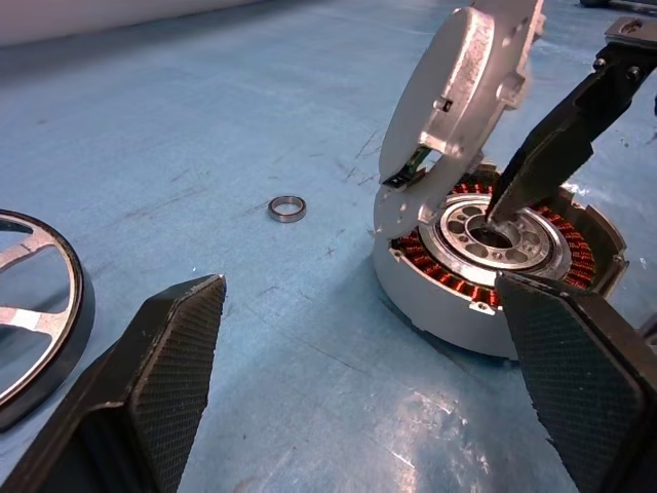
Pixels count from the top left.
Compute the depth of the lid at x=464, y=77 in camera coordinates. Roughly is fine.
roughly 11 centimetres
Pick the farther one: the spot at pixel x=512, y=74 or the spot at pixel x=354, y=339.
the spot at pixel x=354, y=339
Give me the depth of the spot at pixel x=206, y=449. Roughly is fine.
roughly 12 centimetres
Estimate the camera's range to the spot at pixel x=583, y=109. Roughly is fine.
roughly 15 centimetres
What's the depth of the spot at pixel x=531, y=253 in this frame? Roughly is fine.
roughly 16 centimetres
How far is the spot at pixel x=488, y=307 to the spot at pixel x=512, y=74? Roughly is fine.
roughly 7 centimetres
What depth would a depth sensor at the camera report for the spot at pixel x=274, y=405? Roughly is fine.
roughly 13 centimetres
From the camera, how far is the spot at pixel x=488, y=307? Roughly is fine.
roughly 13 centimetres
